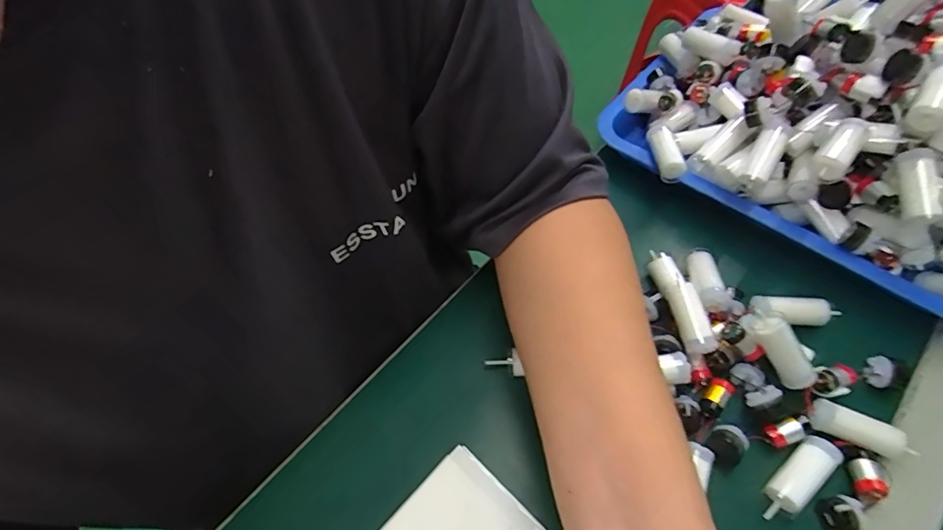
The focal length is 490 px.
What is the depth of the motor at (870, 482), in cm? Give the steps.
Opposite edges: (868, 458), (869, 499)
Real span ~ 2.5 cm
Apparent span = sqrt((869 - 868)**2 + (499 - 458)**2) = 41 px
Depth = focal length * real span / apparent span = 490 * 2.5 / 41 = 29.9 cm
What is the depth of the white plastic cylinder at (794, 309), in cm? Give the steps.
Opposite edges: (750, 308), (840, 312)
Real span ~ 6.7 cm
Apparent span = sqrt((840 - 750)**2 + (312 - 308)**2) = 90 px
Depth = focal length * real span / apparent span = 490 * 6.7 / 90 = 36.5 cm
